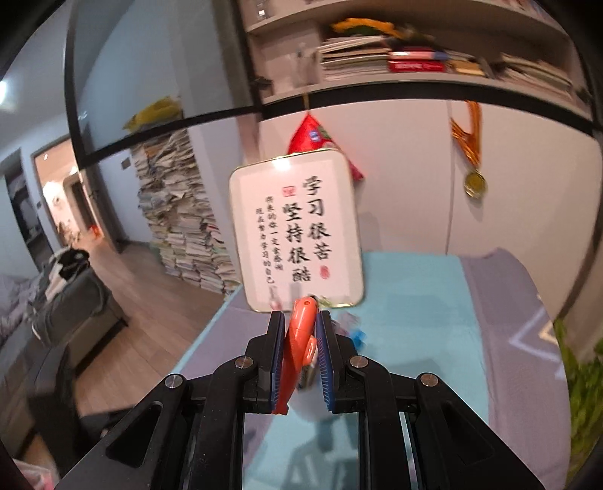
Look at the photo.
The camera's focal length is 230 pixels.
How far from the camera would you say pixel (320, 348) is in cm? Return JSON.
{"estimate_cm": 9.3}

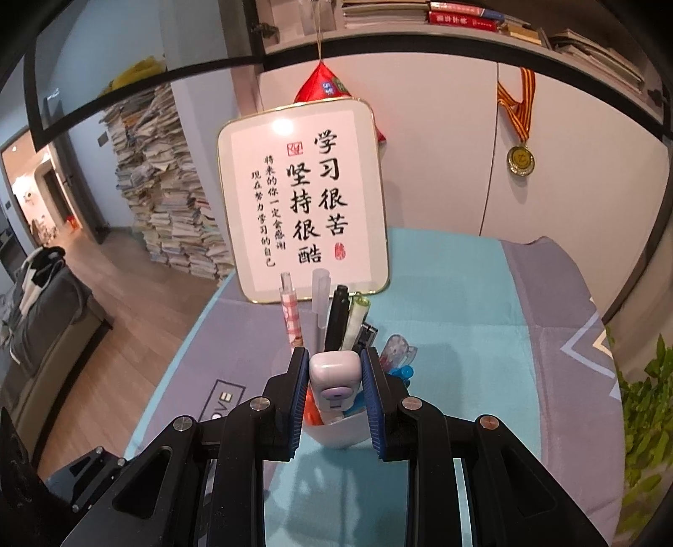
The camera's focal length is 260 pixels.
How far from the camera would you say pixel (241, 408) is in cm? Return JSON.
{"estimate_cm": 7.4}

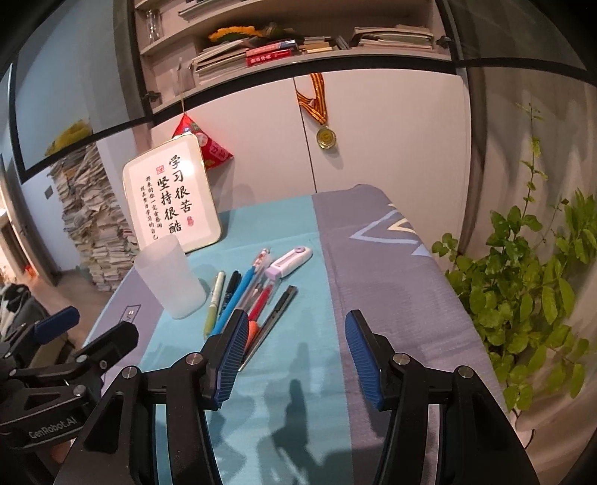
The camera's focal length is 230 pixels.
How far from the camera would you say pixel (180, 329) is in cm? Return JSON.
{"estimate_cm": 27.0}

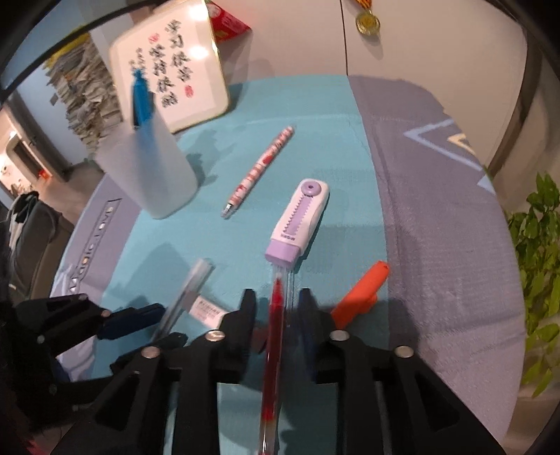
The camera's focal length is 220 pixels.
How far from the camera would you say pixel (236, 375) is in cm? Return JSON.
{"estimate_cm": 6.4}

